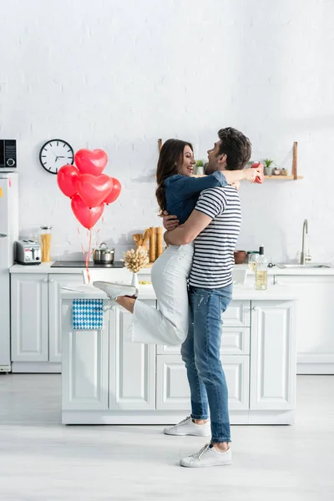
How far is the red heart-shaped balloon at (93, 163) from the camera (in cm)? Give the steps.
Edges: (74, 161), (107, 161)
Actual span ≈ 21.2 cm
Span in pixels = 107 - 74 = 33 px
Focal length ≈ 790 px
Depth = focal length · actual span / span in pixels = 790 · 21.2 / 33 = 507.5 cm
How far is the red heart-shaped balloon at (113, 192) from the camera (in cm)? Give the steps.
Edges: (116, 178), (107, 205)
Actual span ≈ 18.4 cm
Span in pixels = √((116 - 107)² + (205 - 178)²) = 28 px
Depth = focal length · actual span / span in pixels = 790 · 18.4 / 28 = 519.1 cm
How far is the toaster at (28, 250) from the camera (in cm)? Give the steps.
Edges: (15, 252), (41, 252)
Actual span ≈ 19.9 cm
Span in pixels = 41 - 15 = 26 px
Depth = focal length · actual span / span in pixels = 790 · 19.9 / 26 = 604.7 cm
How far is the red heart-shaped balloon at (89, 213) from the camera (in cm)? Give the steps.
Edges: (70, 199), (103, 211)
Actual span ≈ 23.1 cm
Span in pixels = √((103 - 70)² + (211 - 199)²) = 35 px
Depth = focal length · actual span / span in pixels = 790 · 23.1 / 35 = 521.4 cm
